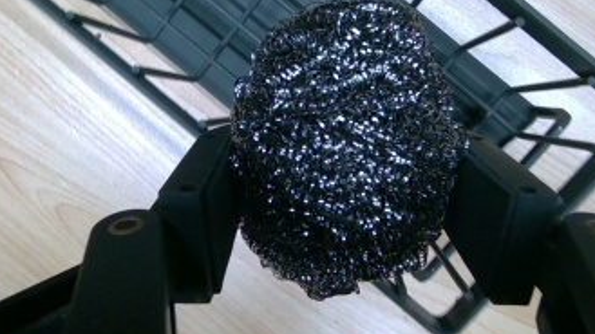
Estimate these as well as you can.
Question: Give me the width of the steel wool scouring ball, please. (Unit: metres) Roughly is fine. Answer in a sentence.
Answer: The steel wool scouring ball is roughly 0.04 m across.

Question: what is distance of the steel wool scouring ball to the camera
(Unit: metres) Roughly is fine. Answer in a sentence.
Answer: Measured from the camera, the steel wool scouring ball is 0.07 m away.

